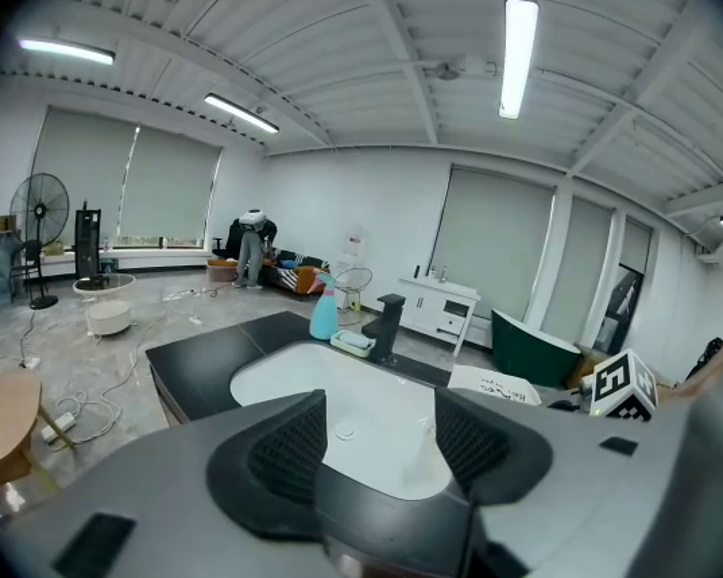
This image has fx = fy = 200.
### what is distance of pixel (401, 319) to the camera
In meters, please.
The camera is 2.48 m from pixel (401, 319).

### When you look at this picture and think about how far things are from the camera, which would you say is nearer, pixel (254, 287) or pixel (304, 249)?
Pretty sure it's pixel (254, 287).

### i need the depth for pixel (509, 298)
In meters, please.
2.35 m or so.

